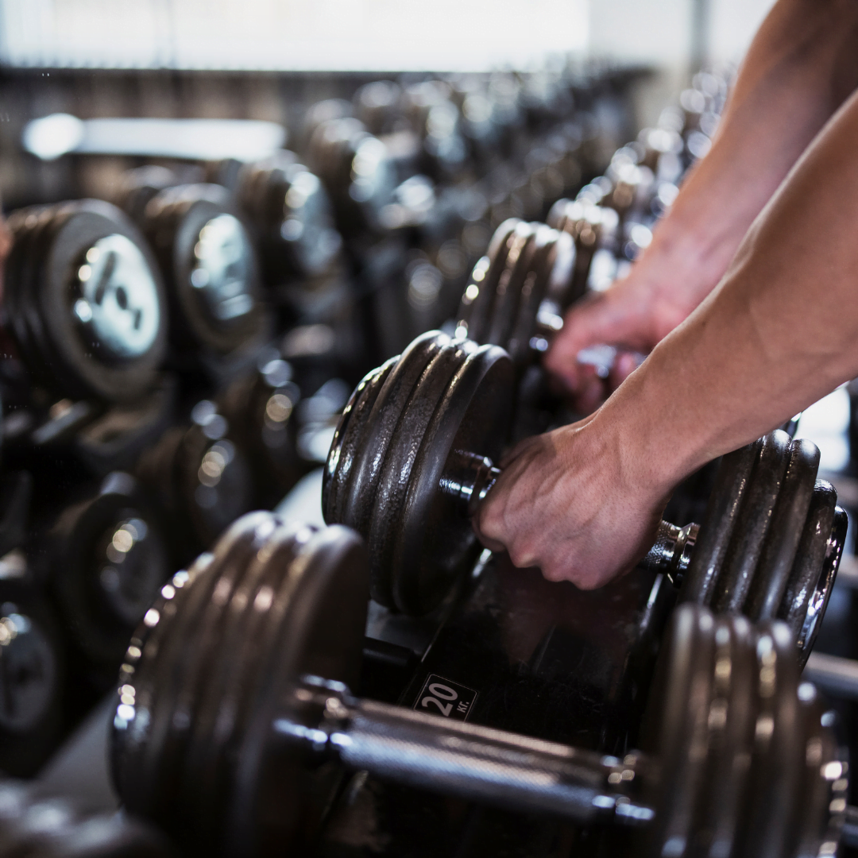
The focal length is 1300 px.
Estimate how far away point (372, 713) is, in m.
0.76
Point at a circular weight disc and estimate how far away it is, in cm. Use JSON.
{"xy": [192, 668], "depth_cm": 70.3}
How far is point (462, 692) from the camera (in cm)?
88.6
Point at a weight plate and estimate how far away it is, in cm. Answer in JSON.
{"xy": [233, 682], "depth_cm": 69.5}
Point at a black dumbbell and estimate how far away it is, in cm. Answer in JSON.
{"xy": [450, 469], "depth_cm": 92.2}
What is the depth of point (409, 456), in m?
0.89
